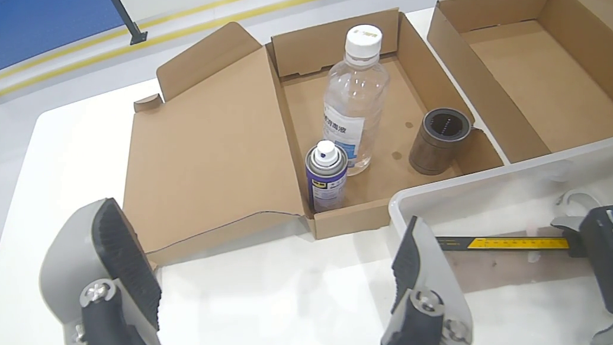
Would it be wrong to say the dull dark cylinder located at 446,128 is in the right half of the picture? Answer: No.
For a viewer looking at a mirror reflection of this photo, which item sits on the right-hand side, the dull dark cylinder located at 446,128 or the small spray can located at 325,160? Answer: The small spray can.
